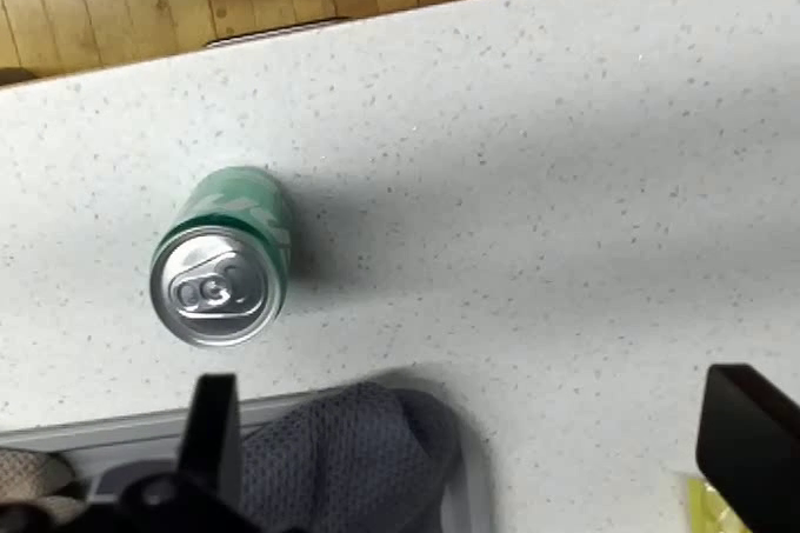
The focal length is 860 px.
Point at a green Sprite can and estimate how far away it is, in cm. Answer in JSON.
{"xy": [220, 267], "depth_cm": 34.5}
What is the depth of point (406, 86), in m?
0.420
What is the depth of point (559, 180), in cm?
43.6
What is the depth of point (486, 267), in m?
0.452
